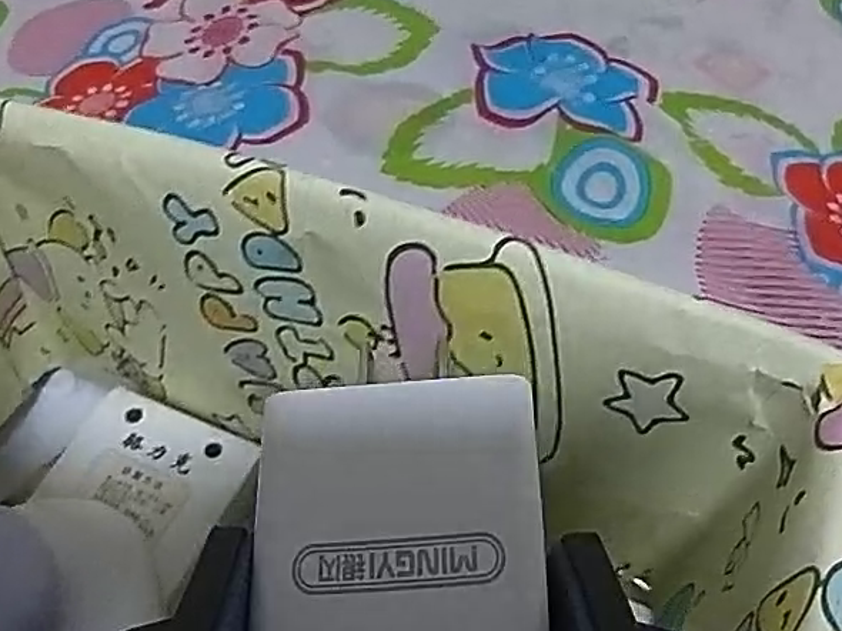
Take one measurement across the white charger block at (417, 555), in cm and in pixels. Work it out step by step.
True size ≈ 3.7 cm
Opposite edges: (254, 564), (544, 549)
Apparent size = √((544 − 254)² + (564 − 549)²) = 290 px
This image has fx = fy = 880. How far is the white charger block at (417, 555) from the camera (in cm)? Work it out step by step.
Depth = focal length × true size / apparent size = 880 × 3.7 / 290 = 11.2 cm
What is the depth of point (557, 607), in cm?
10.5
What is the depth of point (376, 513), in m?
0.113
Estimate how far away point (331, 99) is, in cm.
32.3
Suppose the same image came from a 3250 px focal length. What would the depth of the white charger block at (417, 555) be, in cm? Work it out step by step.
Depth = focal length × true size / apparent size = 3250 × 3.7 / 290 = 41.5 cm
